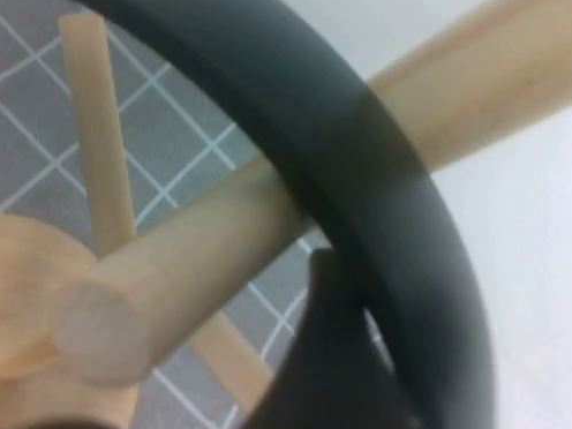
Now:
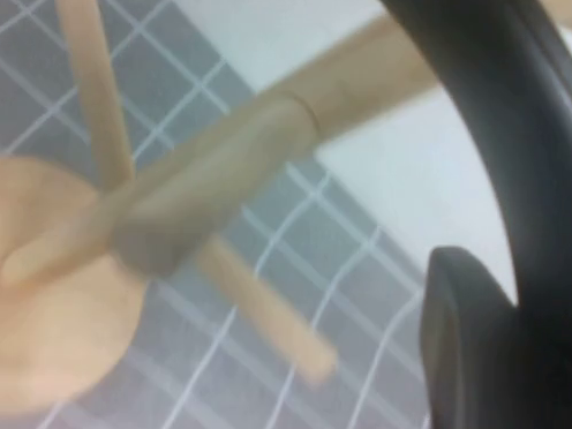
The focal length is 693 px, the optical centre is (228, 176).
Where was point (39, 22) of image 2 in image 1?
[47, 68]
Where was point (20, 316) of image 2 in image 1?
[2, 400]
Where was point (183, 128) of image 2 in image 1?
[193, 190]
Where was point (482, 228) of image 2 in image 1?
[505, 318]
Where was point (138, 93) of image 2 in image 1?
[148, 151]
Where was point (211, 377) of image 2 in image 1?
out of view
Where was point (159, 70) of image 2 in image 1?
[171, 127]
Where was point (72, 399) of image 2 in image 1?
out of view
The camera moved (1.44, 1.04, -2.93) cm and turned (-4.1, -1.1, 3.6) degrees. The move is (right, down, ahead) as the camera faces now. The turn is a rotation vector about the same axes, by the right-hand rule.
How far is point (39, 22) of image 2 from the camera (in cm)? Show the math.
Same point in image 1: (47, 68)
Lens distortion: small
With the camera's turn undone = (47, 68) rotated by (4.1, 1.1, -3.6) degrees = (51, 29)
Shift in x = 51 - 39 = 12 px
Pixels from centre = 51 - 228 = -177 px
Depth = (focal length * move right - pixels from centre * move ahead) / shift = (693 * 1.44 - (-177) * (-2.93)) / 12 = (997.92 - 518.61) / 12 = 479.31 / 12 = 39.9 cm
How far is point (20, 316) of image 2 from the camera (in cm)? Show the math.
Same point in image 1: (2, 400)
Lens distortion: small
With the camera's turn undone = (2, 400) rotated by (4.1, 1.1, -3.6) degrees = (34, 358)
Shift in y = 358 - 316 = 42 px
Pixels from centre = 358 - 176 = 182 px
Depth = (focal length * move down - pixels from centre * move ahead) / shift = (693 * 1.04 - 182 * (-2.93)) / 42 = (720.72 - (-533.26)) / 42 = 1253.98 / 42 = 29.9 cm
